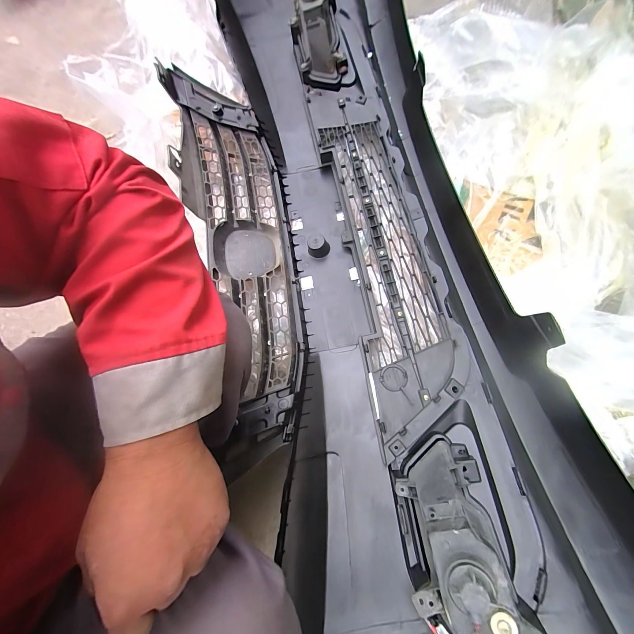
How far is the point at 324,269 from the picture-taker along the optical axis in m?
0.64

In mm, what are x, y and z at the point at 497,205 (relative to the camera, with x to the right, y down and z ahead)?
(405, -251, 610)

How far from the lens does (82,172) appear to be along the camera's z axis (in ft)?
0.63

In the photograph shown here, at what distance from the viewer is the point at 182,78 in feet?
2.13

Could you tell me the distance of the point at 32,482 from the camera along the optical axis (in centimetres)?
22.4

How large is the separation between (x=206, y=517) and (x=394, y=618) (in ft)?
1.13

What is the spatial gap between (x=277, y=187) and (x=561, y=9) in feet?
3.33

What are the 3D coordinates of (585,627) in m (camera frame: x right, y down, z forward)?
(0.304, 0.352, 0.308)

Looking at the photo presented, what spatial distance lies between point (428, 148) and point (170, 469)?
815 mm

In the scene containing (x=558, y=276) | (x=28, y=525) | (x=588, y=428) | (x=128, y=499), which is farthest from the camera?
(x=558, y=276)

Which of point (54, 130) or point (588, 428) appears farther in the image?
point (588, 428)

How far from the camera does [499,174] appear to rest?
0.65m

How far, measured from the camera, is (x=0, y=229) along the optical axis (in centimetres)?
16.5

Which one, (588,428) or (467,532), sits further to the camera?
(588,428)

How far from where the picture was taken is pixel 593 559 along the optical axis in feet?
1.11

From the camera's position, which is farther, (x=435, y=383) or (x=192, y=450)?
(x=435, y=383)

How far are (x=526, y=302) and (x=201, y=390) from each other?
23.78 inches

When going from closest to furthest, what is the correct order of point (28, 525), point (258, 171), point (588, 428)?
point (28, 525) → point (588, 428) → point (258, 171)

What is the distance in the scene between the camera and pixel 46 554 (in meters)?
0.20

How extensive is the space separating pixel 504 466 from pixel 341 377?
0.29 meters

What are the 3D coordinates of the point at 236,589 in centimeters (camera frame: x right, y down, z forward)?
(-6.4, 21.6, 21.6)

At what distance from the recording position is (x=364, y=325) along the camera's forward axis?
0.58 m

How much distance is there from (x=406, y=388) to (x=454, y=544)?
22.3 centimetres
